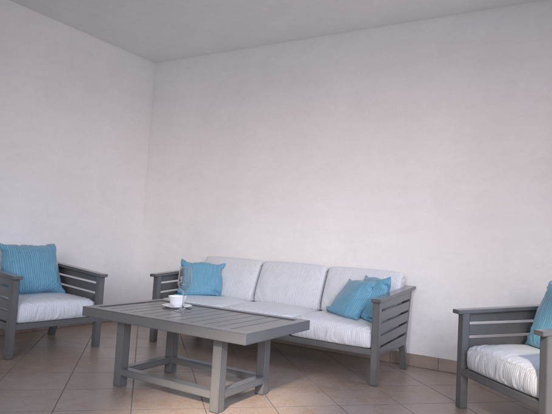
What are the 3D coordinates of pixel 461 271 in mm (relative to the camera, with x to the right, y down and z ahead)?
(1463, 511, 4229)

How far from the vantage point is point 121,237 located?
5809 millimetres

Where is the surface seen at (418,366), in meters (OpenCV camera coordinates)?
(1.16, 1.29, 4.34)

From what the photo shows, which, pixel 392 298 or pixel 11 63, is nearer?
pixel 392 298

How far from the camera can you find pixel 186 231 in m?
5.73

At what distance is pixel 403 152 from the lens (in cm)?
455

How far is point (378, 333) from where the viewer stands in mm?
3703

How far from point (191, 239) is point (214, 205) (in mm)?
458

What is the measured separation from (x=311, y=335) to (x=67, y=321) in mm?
1919

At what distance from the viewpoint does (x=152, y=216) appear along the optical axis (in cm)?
600

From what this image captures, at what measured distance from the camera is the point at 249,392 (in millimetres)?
3390

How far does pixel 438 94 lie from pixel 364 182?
0.96m

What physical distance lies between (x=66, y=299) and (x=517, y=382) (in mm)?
3280

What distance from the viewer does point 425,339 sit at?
434 cm

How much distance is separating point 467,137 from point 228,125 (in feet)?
7.91

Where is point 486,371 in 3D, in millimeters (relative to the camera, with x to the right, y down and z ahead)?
(1202, 942, 3069)

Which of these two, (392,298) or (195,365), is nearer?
(195,365)

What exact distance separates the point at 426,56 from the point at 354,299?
7.01ft

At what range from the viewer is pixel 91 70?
5.42 meters

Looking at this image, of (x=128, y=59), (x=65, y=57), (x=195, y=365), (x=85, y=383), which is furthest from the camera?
(x=128, y=59)

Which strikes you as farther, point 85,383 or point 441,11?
point 441,11

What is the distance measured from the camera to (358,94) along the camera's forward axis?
481cm

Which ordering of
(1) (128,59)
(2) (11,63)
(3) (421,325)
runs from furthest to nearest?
(1) (128,59) → (2) (11,63) → (3) (421,325)
